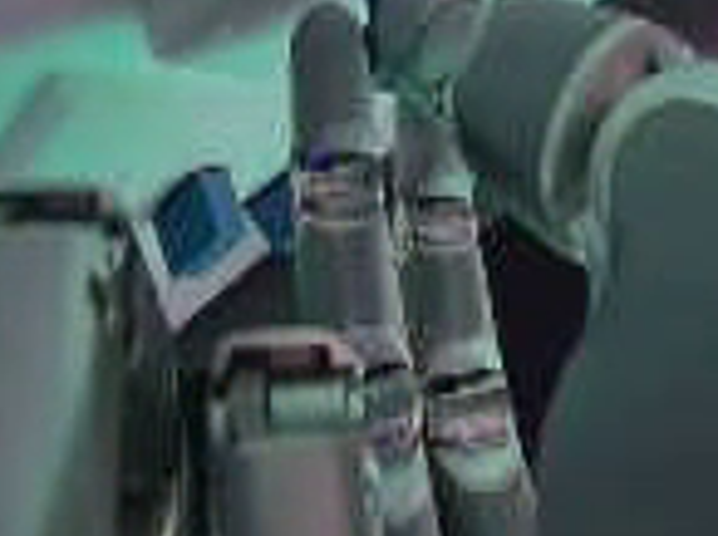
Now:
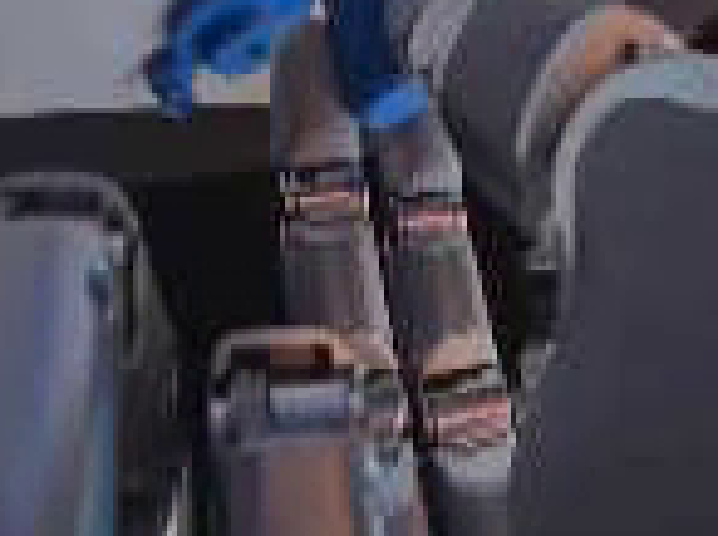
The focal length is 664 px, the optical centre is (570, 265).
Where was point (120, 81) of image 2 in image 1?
out of view
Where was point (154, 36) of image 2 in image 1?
out of view
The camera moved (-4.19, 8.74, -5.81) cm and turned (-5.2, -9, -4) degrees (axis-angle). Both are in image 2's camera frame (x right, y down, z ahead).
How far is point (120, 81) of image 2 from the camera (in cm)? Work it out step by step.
In image 1: out of view, so can't triangulate
Estimated depth ≈ 24.6 cm
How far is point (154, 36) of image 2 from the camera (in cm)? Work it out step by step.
In image 1: out of view, so can't triangulate
Estimated depth ≈ 23.5 cm
